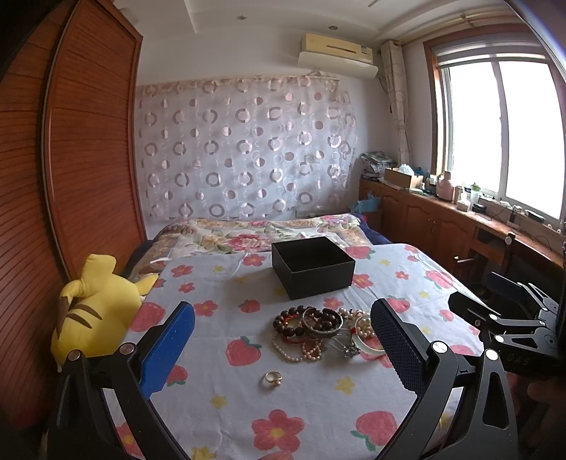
Comparing the surface at (335,241) with the surface at (260,66), the nearer to the camera is the surface at (335,241).
The distance of the surface at (447,266) from the surface at (260,66) is about 2.42 m.
Out of the surface at (406,237) and the surface at (447,266), closest to the camera is the surface at (447,266).
Depth comparison of the surface at (328,180) and the surface at (442,137): the farther is the surface at (328,180).
The surface at (454,202) appears at a camera distance of 1.34 m.
